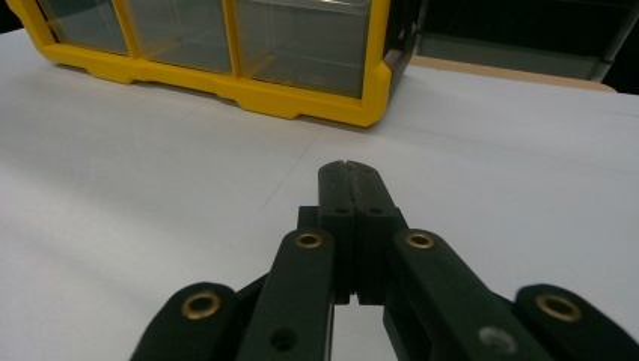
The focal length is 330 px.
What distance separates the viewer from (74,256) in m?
0.175

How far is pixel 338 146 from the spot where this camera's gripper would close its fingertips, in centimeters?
14.6

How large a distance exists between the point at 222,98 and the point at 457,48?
1470mm

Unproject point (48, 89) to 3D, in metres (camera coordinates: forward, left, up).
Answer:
(0.329, 0.273, 0.093)

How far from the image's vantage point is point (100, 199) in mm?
210

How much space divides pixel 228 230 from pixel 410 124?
0.579 ft

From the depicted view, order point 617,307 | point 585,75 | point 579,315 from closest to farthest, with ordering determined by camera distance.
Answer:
1. point 579,315
2. point 617,307
3. point 585,75

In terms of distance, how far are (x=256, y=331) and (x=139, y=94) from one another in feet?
1.107

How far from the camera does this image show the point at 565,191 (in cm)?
21.4

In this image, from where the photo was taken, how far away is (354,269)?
0.293ft

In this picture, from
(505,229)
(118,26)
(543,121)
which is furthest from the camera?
(118,26)

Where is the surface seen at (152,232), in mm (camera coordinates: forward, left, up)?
(189, 96, -30)

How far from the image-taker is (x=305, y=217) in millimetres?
96

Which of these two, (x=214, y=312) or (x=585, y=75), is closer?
(x=214, y=312)

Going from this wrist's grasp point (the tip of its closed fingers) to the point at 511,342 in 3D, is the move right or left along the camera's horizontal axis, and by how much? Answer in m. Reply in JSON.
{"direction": "right", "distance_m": 0.019}

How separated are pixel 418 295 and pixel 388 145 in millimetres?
203

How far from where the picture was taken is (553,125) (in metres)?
0.279

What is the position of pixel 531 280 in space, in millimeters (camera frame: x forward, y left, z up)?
(166, -109, -51)

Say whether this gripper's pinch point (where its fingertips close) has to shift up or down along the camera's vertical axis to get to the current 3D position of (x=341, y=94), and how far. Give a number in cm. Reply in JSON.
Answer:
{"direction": "up", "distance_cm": 7.8}

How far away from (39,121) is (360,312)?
313 millimetres

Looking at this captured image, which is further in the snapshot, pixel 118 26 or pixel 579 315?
pixel 118 26

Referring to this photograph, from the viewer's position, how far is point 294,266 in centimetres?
6.6

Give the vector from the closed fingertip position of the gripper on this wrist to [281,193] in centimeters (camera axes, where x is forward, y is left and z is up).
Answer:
(10.2, 3.3, 0.0)

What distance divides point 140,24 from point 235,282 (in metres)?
0.268

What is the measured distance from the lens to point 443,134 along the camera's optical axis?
10.49 inches

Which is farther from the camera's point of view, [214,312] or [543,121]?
[543,121]

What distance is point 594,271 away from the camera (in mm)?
169
